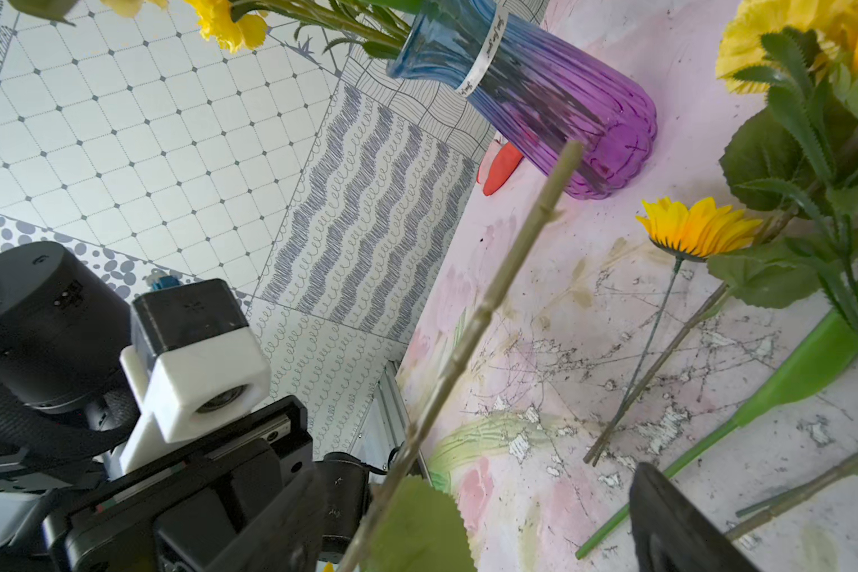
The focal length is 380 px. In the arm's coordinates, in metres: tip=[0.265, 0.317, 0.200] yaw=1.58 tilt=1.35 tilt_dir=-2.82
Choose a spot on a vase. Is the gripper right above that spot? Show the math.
Vase: at (549, 95)
Where the gripper would land: (800, 557)
Offset right in the picture ≈ 0.012 m, after correcting for the viewing angle (in raw pixels, the point is left of the landing spot)
Offset up in the picture ≈ 0.261 m
Picture right, in the arm's axes = (cos(yaw), sin(yaw)) = (cos(1.58), sin(1.58)) = (-0.009, 1.000)
Picture up, in the arm's axes = (-sin(yaw), cos(yaw)) = (-1.000, -0.009)
Move = offset right × picture right + offset up × picture up = 0.012 × (-0.009, 1.000) + 0.261 × (-1.000, -0.009) = (-0.261, 0.010) m
Target = tip + move = (0.265, 0.317) + (-0.261, 0.010) = (0.004, 0.327) m
Distance to move = √((-0.261)² + 0.010²) = 0.261 m
Lined up (within 0.02 m)? 0.261 ≥ 0.02, so no
